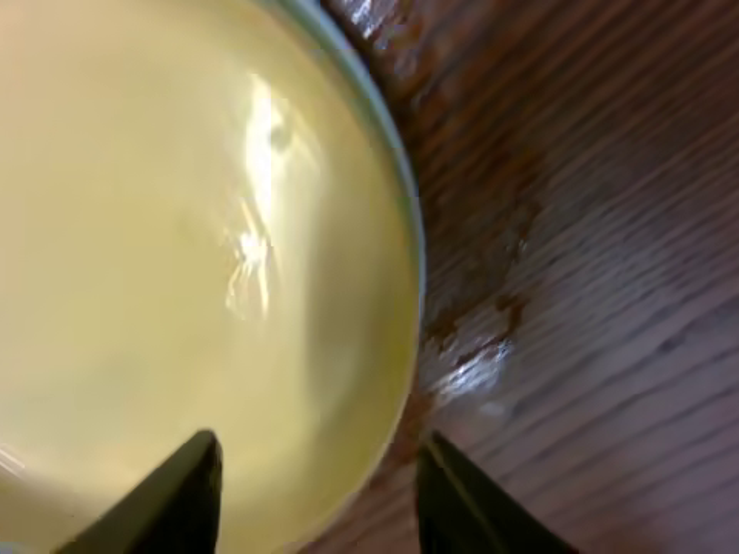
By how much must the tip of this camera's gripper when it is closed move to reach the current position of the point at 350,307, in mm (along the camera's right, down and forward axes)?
(5, -27, 36)

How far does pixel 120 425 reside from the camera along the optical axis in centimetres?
14.7

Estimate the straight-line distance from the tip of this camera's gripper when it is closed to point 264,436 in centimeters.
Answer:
5.8

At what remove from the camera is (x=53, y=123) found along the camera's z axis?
0.119 meters

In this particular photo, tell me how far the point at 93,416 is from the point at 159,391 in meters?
0.026

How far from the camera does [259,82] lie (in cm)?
11.4

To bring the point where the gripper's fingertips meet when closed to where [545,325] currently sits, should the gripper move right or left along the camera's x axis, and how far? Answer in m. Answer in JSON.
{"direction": "right", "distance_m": 0.059}

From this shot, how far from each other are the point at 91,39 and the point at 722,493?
0.220m

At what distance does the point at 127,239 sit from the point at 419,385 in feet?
0.317

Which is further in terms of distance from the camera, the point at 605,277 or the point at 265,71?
the point at 605,277

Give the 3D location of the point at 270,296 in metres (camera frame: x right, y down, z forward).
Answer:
(-0.026, 0.005, 0.129)

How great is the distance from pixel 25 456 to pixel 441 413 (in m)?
0.138

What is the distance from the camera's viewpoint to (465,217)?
135 millimetres

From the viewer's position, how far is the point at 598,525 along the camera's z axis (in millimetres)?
176

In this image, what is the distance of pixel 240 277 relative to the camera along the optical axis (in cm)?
12.7

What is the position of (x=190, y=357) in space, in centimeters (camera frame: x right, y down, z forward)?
(-5.1, 2.3, 13.8)

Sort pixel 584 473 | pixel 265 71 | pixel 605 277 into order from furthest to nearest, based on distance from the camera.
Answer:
pixel 584 473, pixel 605 277, pixel 265 71

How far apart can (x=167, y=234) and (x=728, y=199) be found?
0.138m

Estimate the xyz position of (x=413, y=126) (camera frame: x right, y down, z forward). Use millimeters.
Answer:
(11, -37, 126)

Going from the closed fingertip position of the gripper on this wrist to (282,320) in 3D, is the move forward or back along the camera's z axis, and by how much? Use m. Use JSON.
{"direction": "forward", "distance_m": 0.038}

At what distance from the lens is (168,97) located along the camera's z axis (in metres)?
0.116

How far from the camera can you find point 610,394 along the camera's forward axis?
0.504ft

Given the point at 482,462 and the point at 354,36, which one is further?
the point at 482,462

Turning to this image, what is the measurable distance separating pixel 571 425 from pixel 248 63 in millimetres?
138

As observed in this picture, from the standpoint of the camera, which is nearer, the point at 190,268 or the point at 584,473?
the point at 190,268

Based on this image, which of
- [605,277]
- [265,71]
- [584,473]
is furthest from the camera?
[584,473]

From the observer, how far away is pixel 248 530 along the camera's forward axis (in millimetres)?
152
